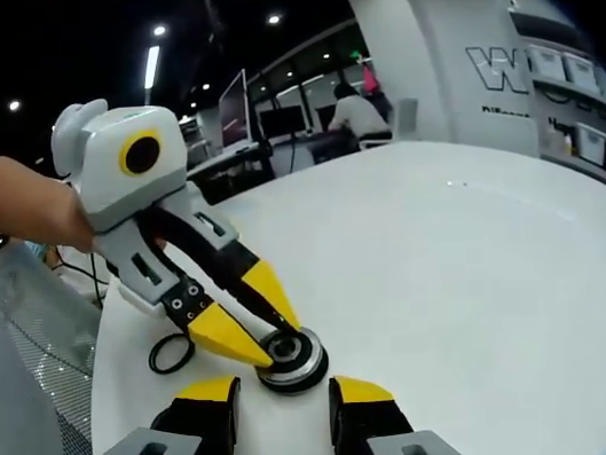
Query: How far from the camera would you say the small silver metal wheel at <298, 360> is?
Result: About 117 millimetres
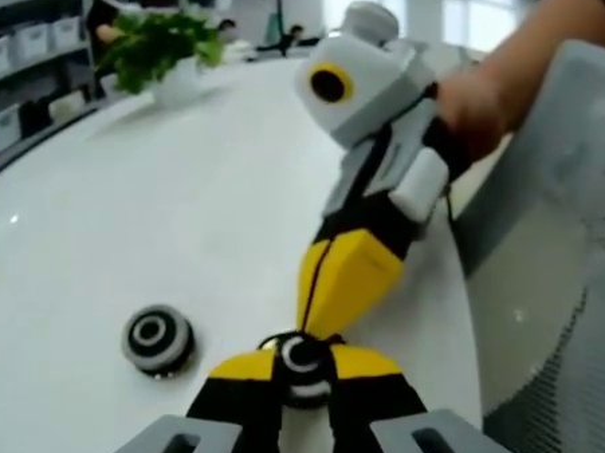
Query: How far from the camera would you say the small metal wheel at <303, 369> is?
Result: About 116 millimetres
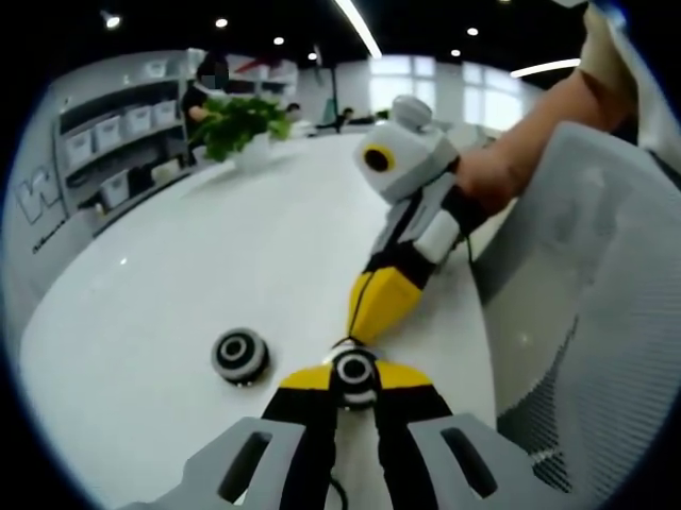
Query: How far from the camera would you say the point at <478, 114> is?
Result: About 3501 millimetres
